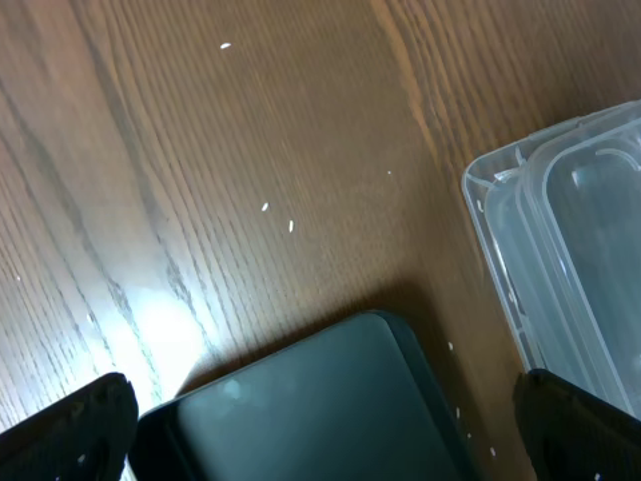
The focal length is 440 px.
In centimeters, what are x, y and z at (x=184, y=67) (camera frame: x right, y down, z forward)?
(-9.2, -11.7, 29.3)

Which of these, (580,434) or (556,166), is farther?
(556,166)

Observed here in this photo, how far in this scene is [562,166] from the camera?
0.949 ft

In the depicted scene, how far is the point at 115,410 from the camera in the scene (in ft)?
0.293

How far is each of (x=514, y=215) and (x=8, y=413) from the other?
1.217 ft

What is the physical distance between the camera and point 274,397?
0.295 metres

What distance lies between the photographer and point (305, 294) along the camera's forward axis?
0.969 ft

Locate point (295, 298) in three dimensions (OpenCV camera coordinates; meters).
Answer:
(-0.017, 0.039, 0.295)

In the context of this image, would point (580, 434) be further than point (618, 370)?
No

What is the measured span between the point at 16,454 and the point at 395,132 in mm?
271

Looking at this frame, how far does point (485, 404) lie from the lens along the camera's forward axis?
0.295m

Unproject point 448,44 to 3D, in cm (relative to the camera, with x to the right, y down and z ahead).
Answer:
(8.7, -13.3, 29.3)

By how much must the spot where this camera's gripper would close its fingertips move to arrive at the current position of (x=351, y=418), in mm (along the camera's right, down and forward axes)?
(22, 87, 199)

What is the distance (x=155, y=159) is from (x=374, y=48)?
166 mm

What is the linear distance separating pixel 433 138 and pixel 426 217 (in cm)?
5.4

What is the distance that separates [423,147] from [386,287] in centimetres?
9.8

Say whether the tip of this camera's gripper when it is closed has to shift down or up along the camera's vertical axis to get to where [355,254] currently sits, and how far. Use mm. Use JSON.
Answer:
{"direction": "up", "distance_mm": 24}

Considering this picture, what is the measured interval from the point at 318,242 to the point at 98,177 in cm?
15.6

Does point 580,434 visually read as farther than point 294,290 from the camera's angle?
No

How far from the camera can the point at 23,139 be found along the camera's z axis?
0.294m

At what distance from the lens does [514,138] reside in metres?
0.294

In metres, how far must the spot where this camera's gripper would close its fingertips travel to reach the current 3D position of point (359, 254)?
0.203

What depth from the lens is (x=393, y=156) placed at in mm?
294

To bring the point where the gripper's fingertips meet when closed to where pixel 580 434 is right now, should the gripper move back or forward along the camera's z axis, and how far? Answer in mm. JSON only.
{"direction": "back", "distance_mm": 27}

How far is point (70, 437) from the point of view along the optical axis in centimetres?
7.4
